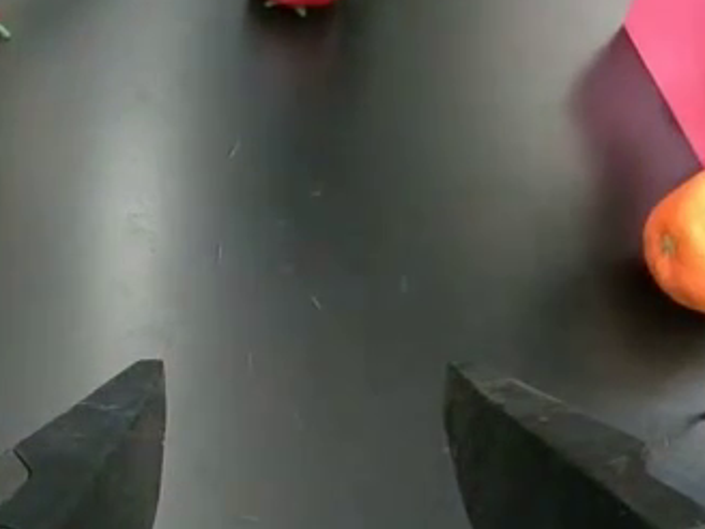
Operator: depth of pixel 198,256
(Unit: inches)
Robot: 13.0
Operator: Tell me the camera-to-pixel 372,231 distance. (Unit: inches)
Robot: 14.3
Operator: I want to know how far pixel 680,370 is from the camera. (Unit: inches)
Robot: 13.9
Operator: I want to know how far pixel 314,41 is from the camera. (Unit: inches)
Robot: 17.7
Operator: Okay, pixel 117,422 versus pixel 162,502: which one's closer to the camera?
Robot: pixel 117,422
